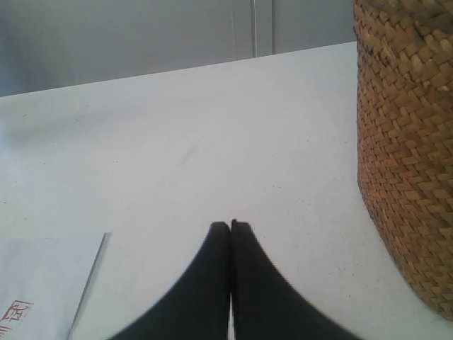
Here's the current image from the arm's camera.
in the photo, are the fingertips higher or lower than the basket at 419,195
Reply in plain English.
The fingertips are lower in the photo.
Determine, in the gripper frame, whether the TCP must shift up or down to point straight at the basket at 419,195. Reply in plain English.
In gripper coordinates, pointing straight at the basket at 419,195 requires the gripper to move down.
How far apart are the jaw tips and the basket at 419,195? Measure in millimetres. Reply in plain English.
The basket at 419,195 is located 155 millimetres from the end effector's fingertips.
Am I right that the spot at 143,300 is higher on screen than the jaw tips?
No.
